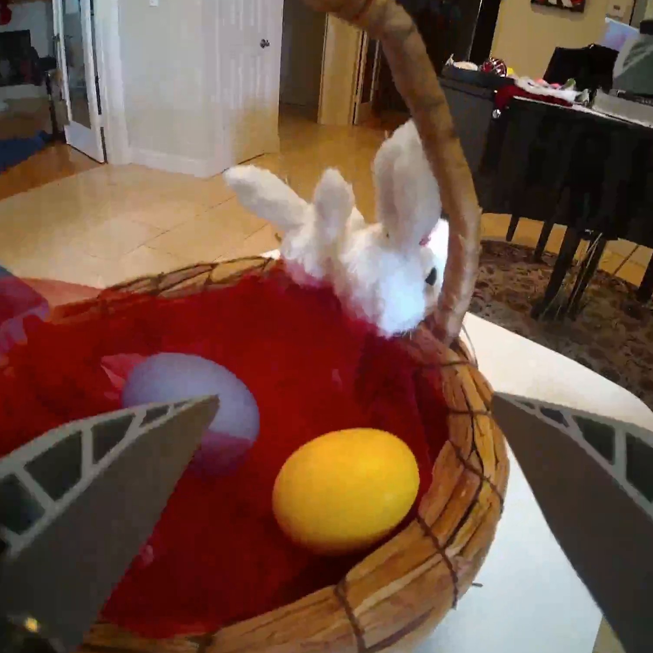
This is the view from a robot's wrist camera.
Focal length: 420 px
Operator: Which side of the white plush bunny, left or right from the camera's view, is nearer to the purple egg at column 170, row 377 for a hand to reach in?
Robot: left
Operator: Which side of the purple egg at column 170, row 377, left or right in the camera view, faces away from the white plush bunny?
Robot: left
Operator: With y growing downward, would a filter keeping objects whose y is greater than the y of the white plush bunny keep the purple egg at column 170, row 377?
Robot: yes
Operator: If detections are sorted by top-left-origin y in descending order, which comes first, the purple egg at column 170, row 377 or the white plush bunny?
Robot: the purple egg
